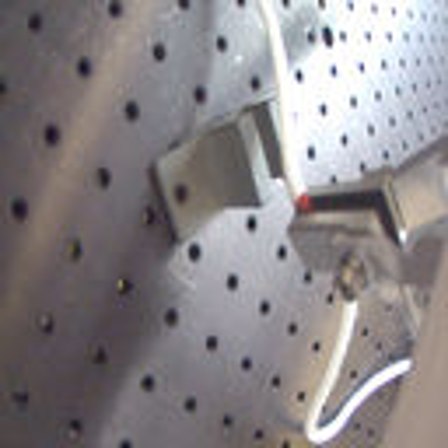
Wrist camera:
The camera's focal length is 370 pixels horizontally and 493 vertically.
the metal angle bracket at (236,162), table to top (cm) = 3
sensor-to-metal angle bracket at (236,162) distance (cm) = 15
